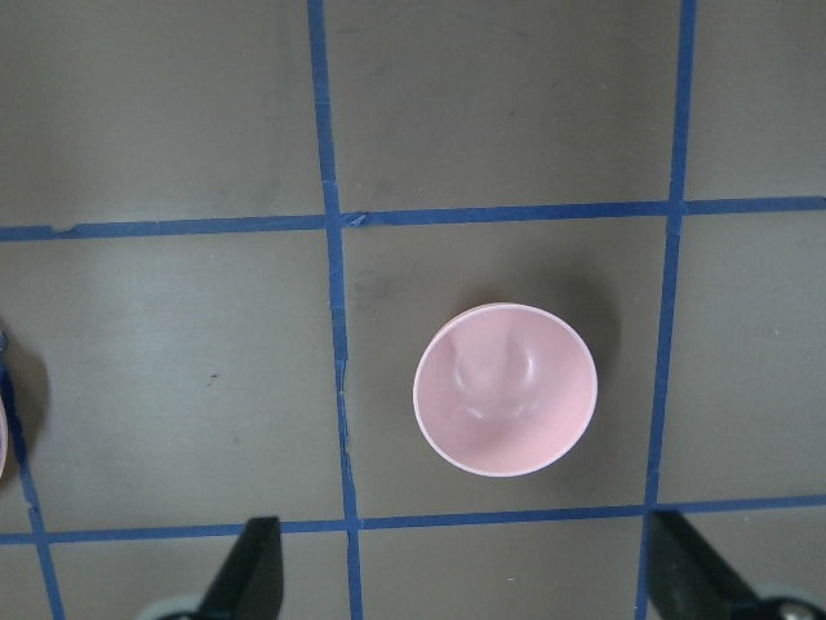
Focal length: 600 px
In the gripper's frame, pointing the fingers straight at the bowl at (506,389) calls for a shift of 5 cm to the right and 3 cm down.
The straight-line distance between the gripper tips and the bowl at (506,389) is 28 cm.
